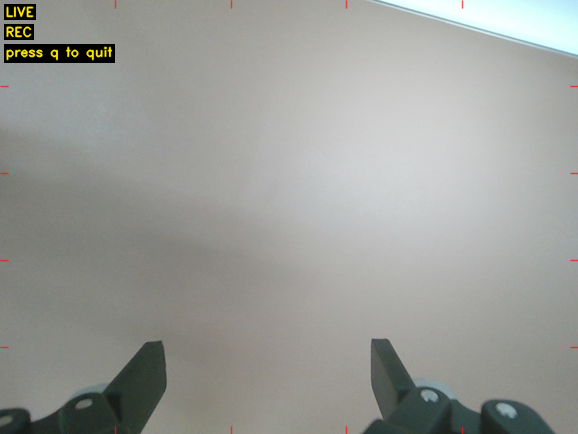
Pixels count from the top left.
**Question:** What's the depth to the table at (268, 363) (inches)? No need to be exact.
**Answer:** I'd estimate 24 inches.

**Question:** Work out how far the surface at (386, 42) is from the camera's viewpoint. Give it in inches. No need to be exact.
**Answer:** I'd estimate 22 inches.

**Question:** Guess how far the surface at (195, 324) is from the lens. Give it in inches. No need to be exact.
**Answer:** That's 24 inches.

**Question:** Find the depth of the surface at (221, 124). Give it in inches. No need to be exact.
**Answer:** Approximately 23 inches.

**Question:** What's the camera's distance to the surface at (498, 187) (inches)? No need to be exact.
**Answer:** Looks like 22 inches.

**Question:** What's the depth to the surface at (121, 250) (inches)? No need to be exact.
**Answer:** Approximately 24 inches.

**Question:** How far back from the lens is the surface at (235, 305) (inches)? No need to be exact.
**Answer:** Roughly 24 inches.

